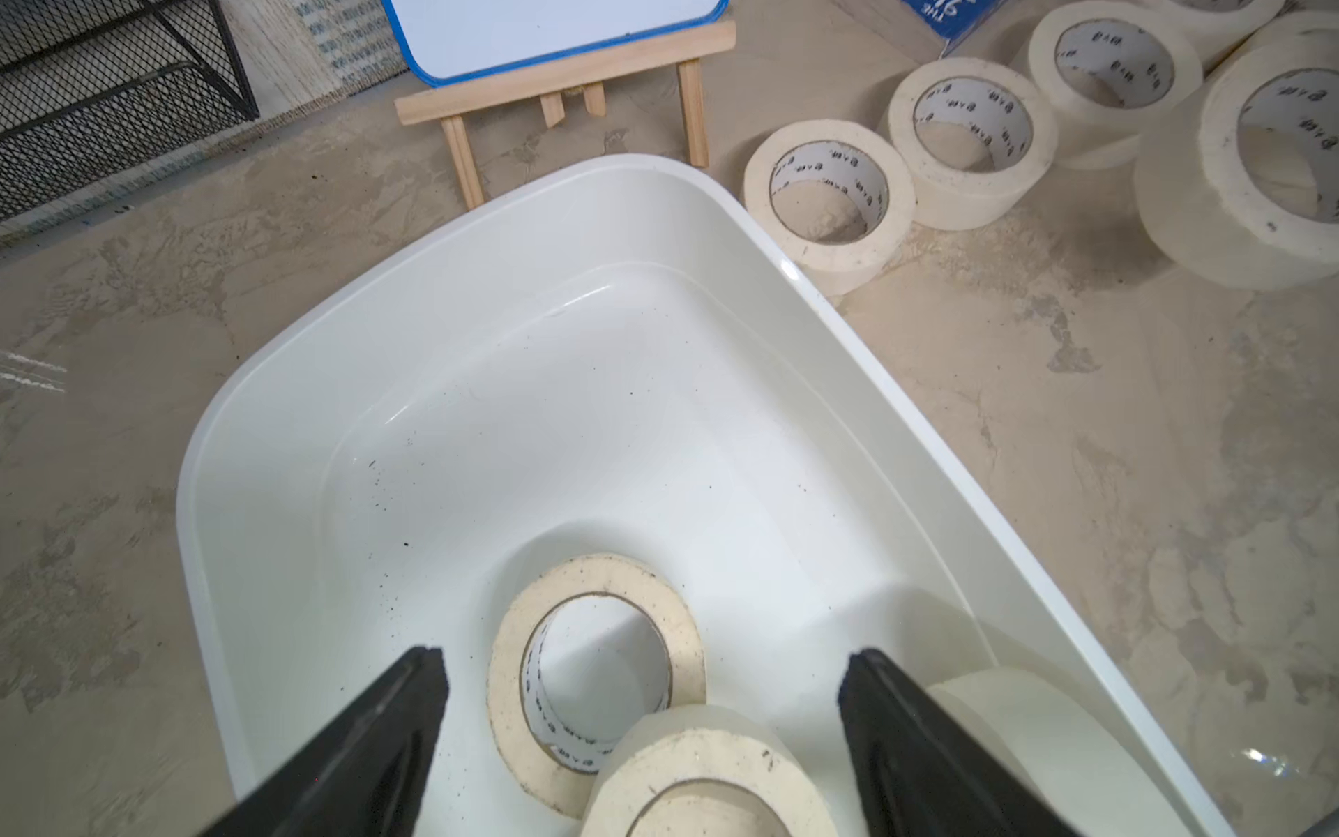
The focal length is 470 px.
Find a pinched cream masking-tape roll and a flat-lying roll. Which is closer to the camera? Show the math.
Pinched cream masking-tape roll: pixel (973, 94), depth ≈ 34.4 cm
Flat-lying roll: pixel (699, 771), depth ≈ 20.1 cm
Compare the depths: 20.1 < 34.4
Closer: flat-lying roll
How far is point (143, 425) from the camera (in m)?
0.33
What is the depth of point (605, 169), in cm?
26.0
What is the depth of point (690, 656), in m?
0.24
